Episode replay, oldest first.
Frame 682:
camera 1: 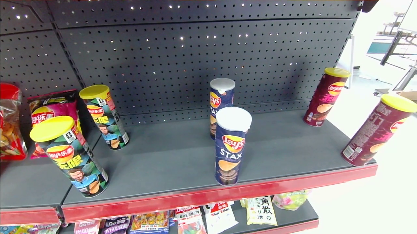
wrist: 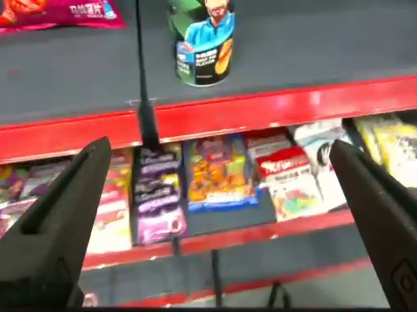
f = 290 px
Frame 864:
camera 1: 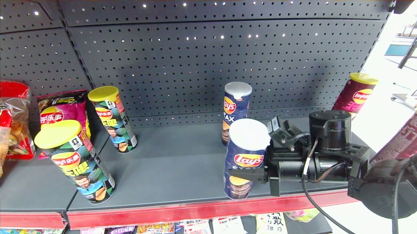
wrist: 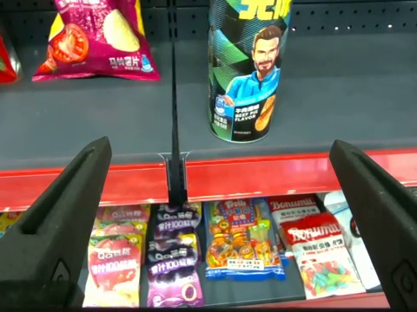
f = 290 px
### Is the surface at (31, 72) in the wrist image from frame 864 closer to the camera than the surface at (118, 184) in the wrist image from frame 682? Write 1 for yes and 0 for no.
1

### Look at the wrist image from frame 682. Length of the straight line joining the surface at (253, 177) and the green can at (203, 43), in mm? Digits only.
467

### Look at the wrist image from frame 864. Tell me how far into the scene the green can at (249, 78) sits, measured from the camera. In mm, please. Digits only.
233

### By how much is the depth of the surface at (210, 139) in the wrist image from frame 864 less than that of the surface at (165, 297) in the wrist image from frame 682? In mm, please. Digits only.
644

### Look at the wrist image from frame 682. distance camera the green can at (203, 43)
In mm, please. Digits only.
262

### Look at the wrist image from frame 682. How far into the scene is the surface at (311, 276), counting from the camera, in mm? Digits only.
1035

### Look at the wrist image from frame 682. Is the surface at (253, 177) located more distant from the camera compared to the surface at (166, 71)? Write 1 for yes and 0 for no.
1

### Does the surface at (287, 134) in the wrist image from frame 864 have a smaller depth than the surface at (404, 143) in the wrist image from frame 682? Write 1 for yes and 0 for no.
1

